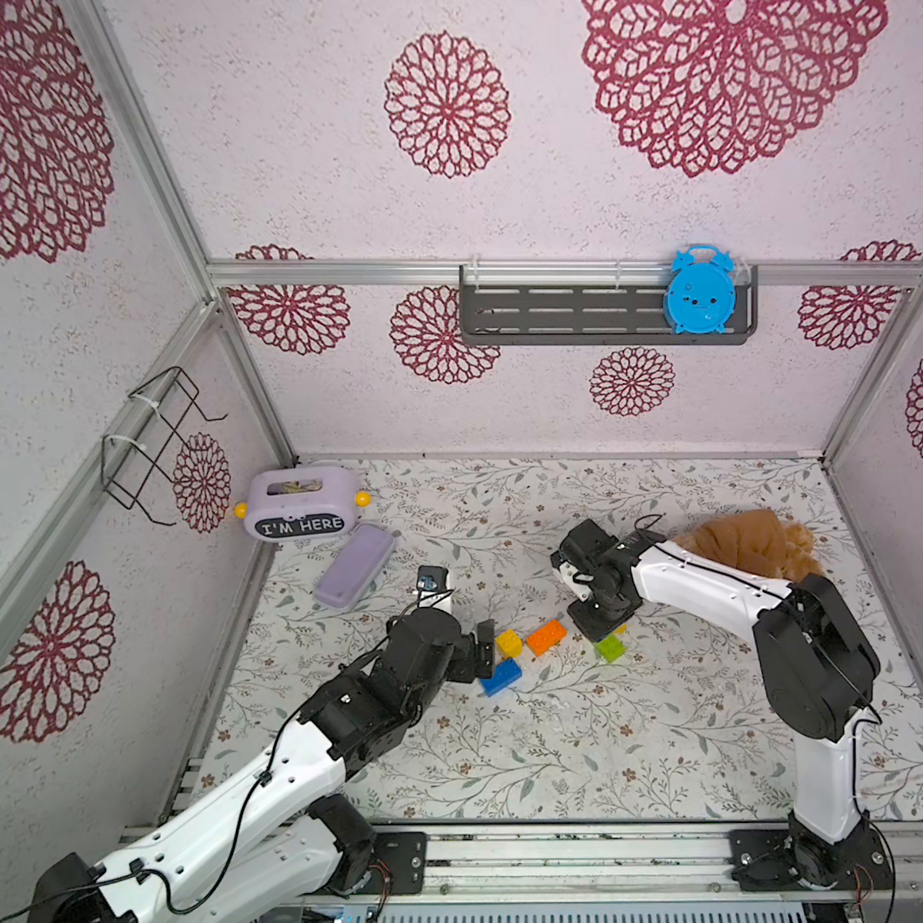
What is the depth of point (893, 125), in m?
0.80
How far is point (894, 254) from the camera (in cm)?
94.7
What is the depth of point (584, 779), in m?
0.83
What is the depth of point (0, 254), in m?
0.60
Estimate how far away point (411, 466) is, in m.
1.23
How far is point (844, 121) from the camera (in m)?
0.80
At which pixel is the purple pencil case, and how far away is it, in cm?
(348, 576), 101.1 cm
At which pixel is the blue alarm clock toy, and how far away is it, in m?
(699, 292), 0.904 m
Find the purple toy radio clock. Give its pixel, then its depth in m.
(311, 501), 1.040 m
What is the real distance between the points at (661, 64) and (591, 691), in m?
0.89
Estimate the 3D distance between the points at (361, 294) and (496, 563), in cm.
53.2
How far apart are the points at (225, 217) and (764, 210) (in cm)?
83.5
